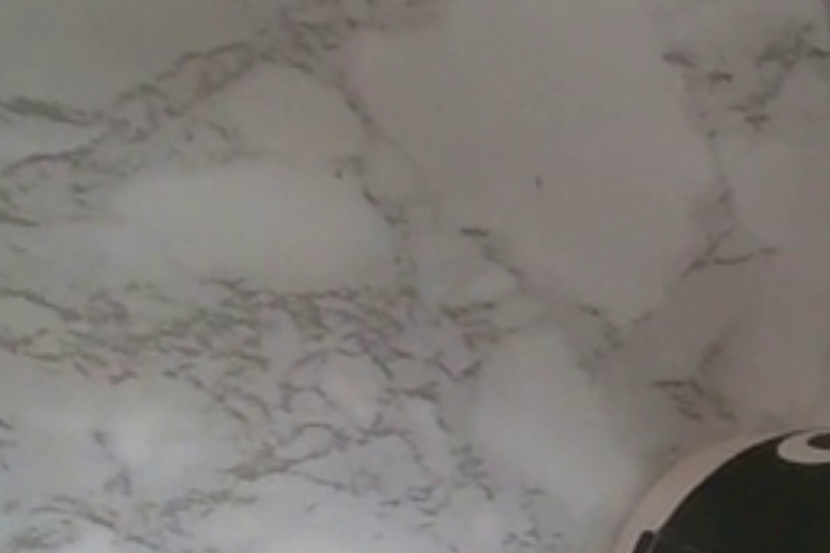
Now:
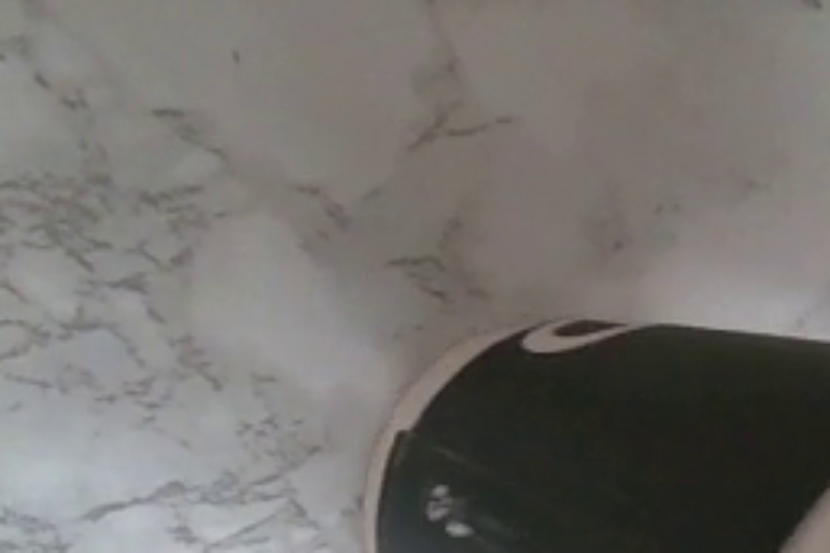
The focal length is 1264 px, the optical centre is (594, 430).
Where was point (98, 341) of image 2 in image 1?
[390, 446]
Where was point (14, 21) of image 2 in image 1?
[353, 141]
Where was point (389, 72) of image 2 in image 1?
[670, 202]
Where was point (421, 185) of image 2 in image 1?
[689, 310]
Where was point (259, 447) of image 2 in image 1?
out of view
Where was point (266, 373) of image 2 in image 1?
[535, 485]
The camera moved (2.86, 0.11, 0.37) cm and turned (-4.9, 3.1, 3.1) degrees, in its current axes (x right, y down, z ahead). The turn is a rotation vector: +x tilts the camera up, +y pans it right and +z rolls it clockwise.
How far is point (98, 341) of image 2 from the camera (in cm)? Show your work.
In image 1: (390, 446)
Lens distortion: small
Corrected for the turn = (390, 446) rotated by (4.9, -3.1, -3.1) degrees = (317, 350)
Parallax in x = 317 - 98 = 219 px
Pixels from centre = 317 - 594 = -277 px
Depth = (focal length × move right - pixels from centre × move ahead) / parallax = (1264 × 2.86 - (-277) × 0.37) / 219 = (3615.04 - (-102.49)) / 219 = 3717.53 / 219 = 17.0 cm
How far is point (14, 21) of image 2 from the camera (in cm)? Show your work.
In image 1: (353, 141)
Lens distortion: small
Corrected for the turn = (353, 141) rotated by (4.9, -3.1, -3.1) degrees = (256, 36)
Parallax in x = 256 - 14 = 242 px
Pixels from centre = 256 - 594 = -338 px
Depth = (focal length × move right - pixels from centre × move ahead) / parallax = (1264 × 2.86 - (-338) × 0.37) / 242 = (3615.04 - (-125.06)) / 242 = 3740.1 / 242 = 15.5 cm
